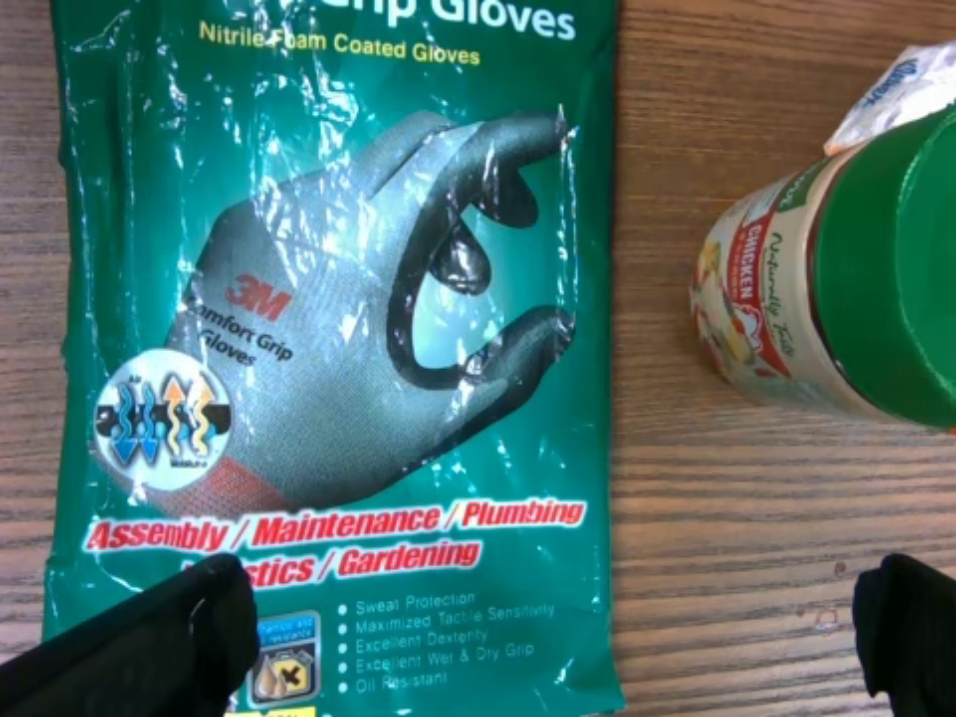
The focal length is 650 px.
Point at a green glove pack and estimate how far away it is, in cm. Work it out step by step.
Location: (339, 152)
Opposite edges: (66, 358), (608, 358)
Size in pixels = 608 - 66 = 542 px
Actual size ~ 12.9 cm
Depth = focal length * actual size / size in pixels = 650 * 12.9 / 542 = 15.5 cm
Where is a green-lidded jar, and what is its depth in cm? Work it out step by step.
Location: (933, 281)
Opposite edges: (932, 116), (932, 425)
Size in pixels = 425 - 116 = 309 px
Actual size ~ 5.8 cm
Depth = focal length * actual size / size in pixels = 650 * 5.8 / 309 = 12.2 cm
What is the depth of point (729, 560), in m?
0.198
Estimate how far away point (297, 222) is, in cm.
15.4
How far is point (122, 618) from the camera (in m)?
0.071
